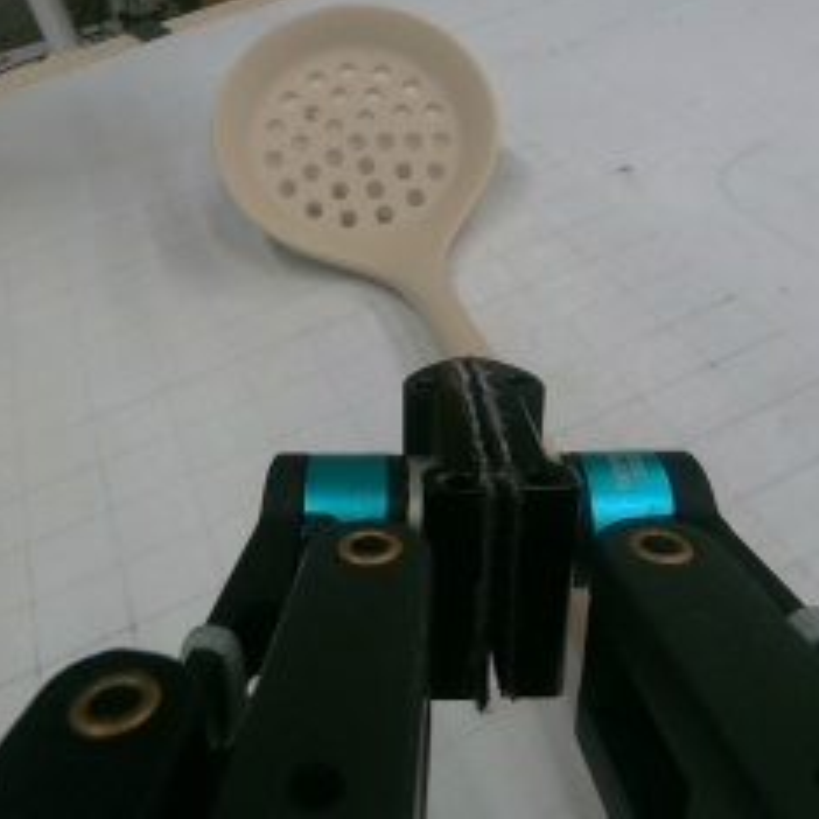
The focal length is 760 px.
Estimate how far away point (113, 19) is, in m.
1.998
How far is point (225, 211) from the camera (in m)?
0.304
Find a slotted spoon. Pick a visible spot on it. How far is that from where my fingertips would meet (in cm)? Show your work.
Where the fingertips would meet: at (448, 456), depth ≈ 11.2 cm
Slotted spoon: at (355, 113), depth ≈ 26.9 cm
Forward = object depth − fingertip depth = 26.9 − 11.2 = 15.7 cm
Right of the fingertips ≈ -2.0 cm
Down from the fingertips ≈ -11.0 cm
Distance = √(forward² + right² + down²) = √(15.7² + (-2.0)² + (-11.0)²) = 19.3 cm
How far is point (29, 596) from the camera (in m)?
0.189
